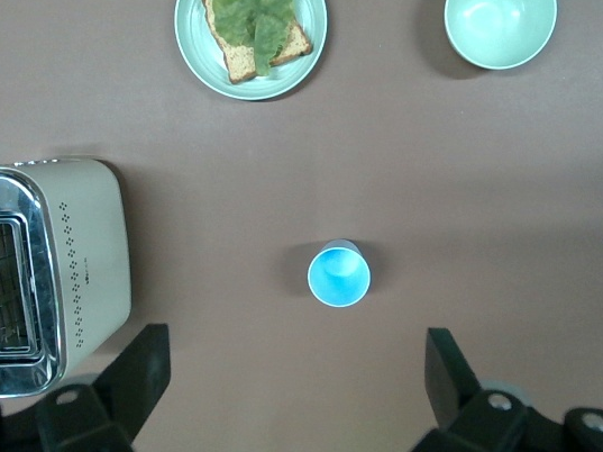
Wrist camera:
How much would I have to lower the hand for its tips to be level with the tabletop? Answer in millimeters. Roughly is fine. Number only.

449

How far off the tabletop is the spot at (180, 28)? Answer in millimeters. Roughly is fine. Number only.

22

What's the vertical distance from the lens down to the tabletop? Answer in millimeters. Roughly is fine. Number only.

604

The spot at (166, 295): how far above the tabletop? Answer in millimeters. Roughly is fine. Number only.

0

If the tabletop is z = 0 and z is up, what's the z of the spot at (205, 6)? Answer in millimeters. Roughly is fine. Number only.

17

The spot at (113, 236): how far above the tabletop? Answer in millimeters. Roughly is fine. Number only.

55

